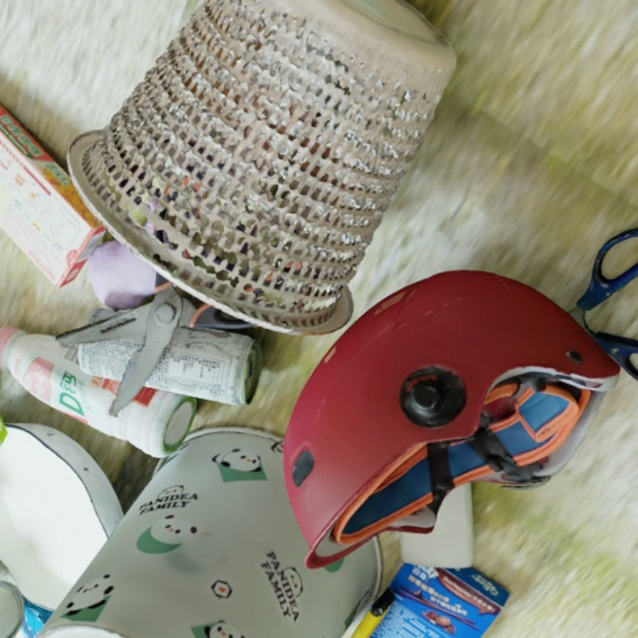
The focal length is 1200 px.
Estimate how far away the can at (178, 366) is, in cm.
99.8
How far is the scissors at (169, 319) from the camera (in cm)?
95.3
